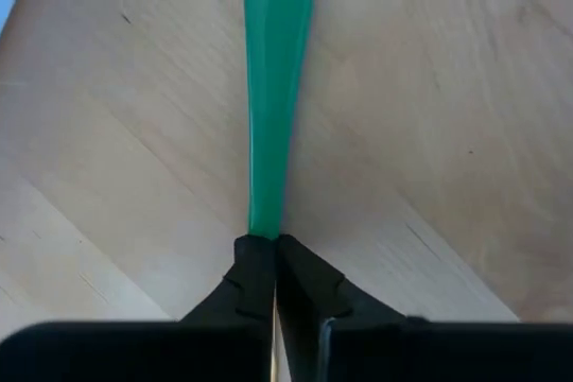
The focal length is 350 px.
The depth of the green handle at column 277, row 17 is 7.1 centimeters.
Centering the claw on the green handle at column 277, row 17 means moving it 0.4 centimeters left and 6.4 centimeters up.
